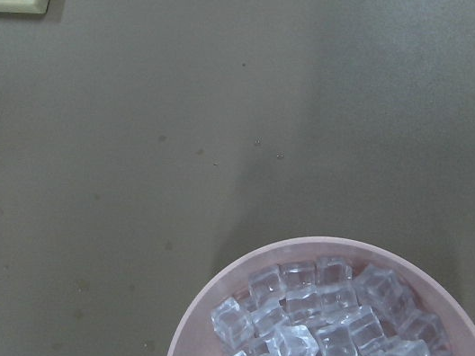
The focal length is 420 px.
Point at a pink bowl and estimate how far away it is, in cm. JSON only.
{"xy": [193, 353], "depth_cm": 29.0}
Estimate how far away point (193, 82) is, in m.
0.39
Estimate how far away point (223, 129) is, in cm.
38.1
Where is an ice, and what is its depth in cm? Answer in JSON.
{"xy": [291, 344], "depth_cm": 27.7}
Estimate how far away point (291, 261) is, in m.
0.30
